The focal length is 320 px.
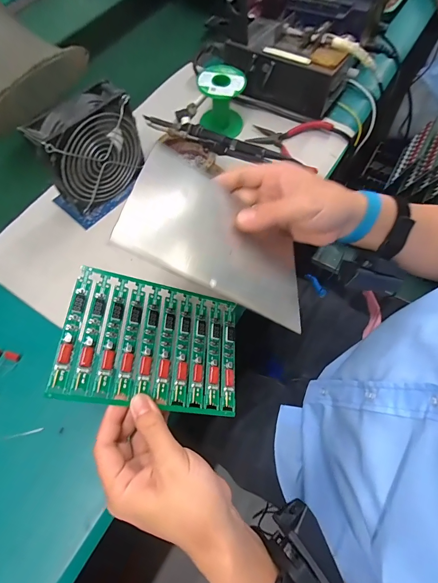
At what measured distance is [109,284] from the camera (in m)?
0.31

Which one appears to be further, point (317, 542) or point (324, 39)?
point (324, 39)

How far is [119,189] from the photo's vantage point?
44.1cm

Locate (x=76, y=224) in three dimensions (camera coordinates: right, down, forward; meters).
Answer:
(-0.194, -0.092, 0.433)

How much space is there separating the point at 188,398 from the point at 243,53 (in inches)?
19.82

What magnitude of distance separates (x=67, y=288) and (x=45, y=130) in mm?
180

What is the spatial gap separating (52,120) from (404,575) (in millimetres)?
516

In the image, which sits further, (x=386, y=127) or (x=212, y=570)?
(x=386, y=127)

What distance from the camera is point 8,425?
1.083 feet

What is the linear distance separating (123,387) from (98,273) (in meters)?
0.11

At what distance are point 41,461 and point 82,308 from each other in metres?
0.17

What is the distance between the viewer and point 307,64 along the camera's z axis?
45.4cm

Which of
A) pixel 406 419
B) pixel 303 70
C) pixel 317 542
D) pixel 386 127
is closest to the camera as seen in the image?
pixel 317 542

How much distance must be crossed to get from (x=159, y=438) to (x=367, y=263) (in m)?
0.27

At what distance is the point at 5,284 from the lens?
38.9 centimetres

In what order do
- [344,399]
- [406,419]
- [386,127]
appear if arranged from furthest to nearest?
[386,127]
[344,399]
[406,419]

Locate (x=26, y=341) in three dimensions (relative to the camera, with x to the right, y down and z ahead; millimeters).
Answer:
(-222, 58, 367)

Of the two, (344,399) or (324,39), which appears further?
(324,39)

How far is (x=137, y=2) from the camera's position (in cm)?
70.4

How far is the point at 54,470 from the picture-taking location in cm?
31.6

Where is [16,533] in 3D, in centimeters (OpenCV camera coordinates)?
(-18.6, 22.3, 29.2)

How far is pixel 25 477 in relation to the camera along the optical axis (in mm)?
311

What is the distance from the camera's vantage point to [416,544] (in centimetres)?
23.2
